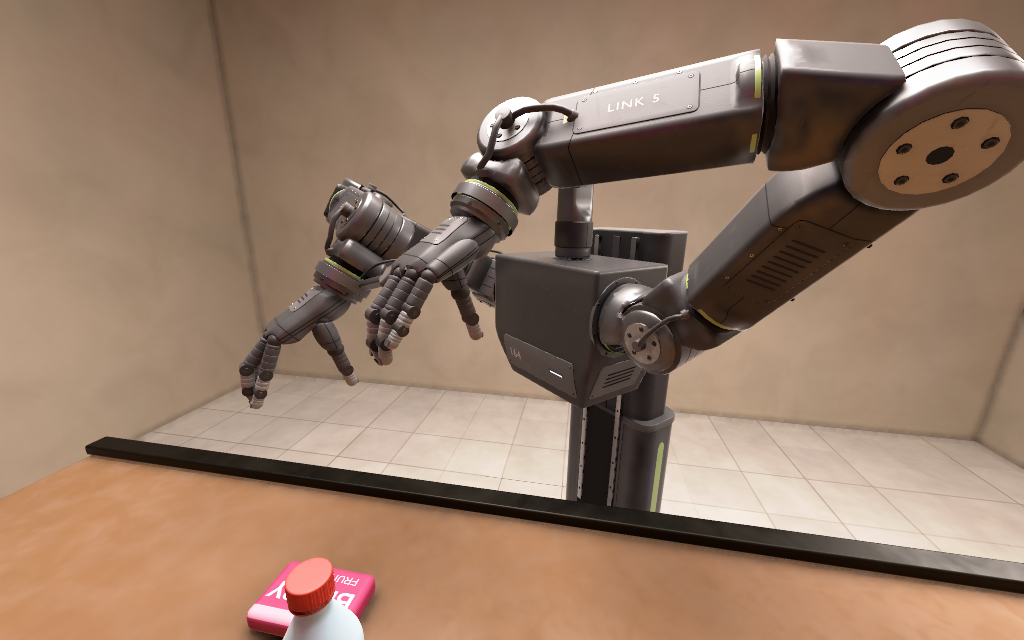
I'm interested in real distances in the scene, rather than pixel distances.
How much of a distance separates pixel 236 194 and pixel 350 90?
1119 millimetres

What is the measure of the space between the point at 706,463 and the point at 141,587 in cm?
224.0

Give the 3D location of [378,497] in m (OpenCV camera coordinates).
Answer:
(-0.201, 0.267, 0.589)

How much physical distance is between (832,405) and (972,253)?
1.064 m

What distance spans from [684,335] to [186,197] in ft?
10.018

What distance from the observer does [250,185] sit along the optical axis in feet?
9.063

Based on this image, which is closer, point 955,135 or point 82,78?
point 955,135

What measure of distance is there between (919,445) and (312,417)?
364.8cm

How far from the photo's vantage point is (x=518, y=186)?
342mm

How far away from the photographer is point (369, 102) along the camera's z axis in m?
2.470

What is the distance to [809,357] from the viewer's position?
2.387 meters

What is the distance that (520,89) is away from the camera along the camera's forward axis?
2296 millimetres

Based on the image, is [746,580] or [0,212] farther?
[0,212]

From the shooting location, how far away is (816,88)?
25.0 cm

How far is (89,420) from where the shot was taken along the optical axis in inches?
78.83

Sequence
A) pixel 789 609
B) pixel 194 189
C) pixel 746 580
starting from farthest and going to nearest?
pixel 194 189
pixel 746 580
pixel 789 609

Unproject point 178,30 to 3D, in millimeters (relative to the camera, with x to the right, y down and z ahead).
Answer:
(-1968, -1708, 2311)

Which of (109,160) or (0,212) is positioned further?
(109,160)

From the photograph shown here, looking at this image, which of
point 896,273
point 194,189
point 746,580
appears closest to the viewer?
point 746,580

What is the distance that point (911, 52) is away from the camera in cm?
25.0

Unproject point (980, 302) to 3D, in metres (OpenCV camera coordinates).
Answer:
(2.578, -0.096, 2.155)

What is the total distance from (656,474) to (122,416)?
2788 millimetres

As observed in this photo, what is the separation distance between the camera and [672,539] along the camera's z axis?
0.517 metres
